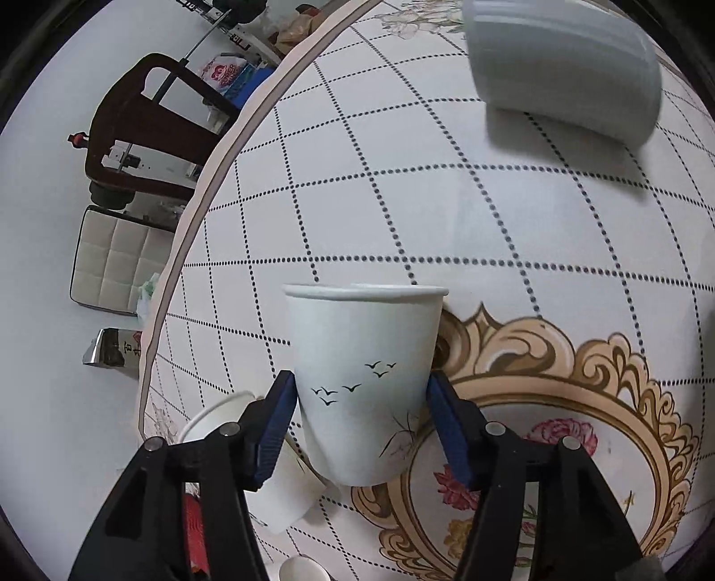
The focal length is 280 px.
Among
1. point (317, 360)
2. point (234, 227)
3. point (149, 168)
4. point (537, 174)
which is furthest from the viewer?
point (149, 168)

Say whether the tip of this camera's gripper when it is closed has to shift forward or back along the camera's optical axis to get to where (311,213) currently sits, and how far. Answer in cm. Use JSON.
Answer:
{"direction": "forward", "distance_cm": 4.9}

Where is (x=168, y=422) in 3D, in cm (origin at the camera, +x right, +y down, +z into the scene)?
(-25.2, 15.7, 27.2)

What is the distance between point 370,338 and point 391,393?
0.078 feet

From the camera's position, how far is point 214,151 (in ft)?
0.799

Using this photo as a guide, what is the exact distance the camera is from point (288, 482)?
0.134m

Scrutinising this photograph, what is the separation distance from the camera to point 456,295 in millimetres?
135

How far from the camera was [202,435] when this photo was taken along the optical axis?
0.134 metres

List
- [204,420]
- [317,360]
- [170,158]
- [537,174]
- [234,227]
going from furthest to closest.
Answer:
1. [170,158]
2. [234,227]
3. [204,420]
4. [537,174]
5. [317,360]

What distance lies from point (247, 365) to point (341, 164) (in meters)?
0.165

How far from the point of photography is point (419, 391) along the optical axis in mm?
104

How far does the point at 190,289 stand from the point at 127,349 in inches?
25.56

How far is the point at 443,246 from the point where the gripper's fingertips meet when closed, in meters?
0.079

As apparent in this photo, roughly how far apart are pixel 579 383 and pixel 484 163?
13.0cm

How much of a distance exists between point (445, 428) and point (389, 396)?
24 mm

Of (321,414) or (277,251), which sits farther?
(277,251)

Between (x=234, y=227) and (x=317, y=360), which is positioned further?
(x=234, y=227)

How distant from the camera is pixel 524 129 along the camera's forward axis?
0.387ft

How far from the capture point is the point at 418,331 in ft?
0.301

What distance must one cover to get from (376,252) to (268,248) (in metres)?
0.088

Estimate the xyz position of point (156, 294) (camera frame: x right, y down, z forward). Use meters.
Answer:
(-0.264, -0.011, 0.286)

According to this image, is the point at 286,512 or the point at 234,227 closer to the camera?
the point at 286,512

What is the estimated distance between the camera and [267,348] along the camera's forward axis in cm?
19.0

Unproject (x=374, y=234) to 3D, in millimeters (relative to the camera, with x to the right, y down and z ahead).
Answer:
(9, -40, 158)

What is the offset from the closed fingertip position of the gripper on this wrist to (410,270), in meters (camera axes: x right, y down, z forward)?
(0.028, -0.052, 0.017)

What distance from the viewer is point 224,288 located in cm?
21.7

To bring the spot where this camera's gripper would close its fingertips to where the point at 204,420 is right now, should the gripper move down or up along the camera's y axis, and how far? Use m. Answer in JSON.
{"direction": "down", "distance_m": 0.037}
